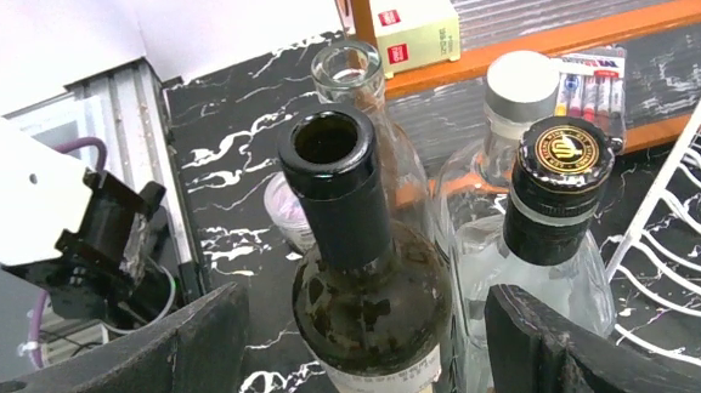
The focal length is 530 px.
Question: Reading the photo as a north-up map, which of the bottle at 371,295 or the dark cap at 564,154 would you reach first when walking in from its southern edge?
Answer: the bottle

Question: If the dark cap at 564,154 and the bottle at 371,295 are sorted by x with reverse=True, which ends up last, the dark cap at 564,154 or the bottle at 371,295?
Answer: the bottle

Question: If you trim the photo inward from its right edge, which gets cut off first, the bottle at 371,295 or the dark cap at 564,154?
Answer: the dark cap

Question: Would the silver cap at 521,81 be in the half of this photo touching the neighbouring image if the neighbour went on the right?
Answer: yes

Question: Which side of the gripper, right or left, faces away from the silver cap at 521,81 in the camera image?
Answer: left

